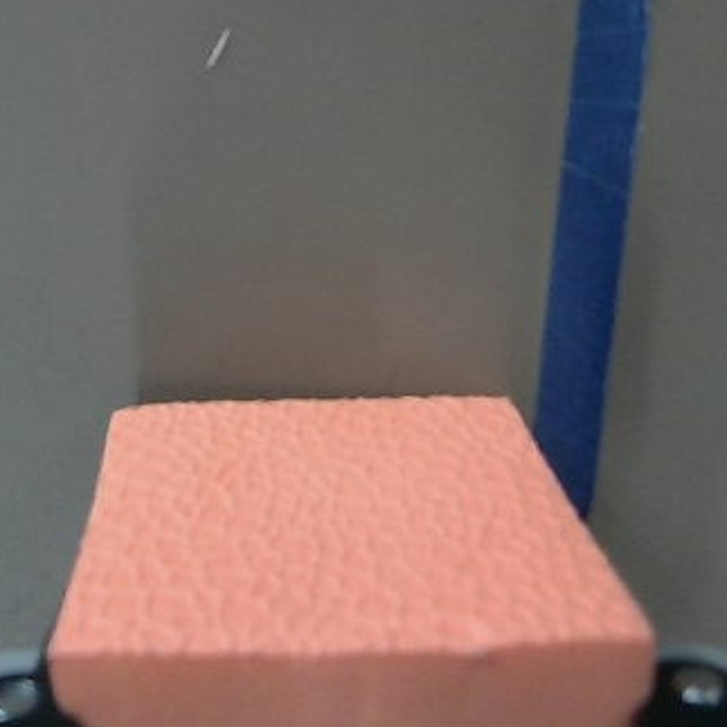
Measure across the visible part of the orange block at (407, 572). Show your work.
Actual size ≈ 5.8 cm
Endpoints: (75, 572), (613, 572)
Size in the image = 613 − 75 = 538 px
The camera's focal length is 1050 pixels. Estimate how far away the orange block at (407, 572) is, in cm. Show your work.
Distance = focal length × actual size / size in the image = 1050 × 5.8 / 538 = 11.3 cm
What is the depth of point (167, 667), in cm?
10.1
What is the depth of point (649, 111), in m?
0.147
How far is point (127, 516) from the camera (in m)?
0.125
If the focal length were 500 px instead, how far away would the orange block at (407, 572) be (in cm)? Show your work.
Distance = focal length × actual size / size in the image = 500 × 5.8 / 538 = 5.4 cm
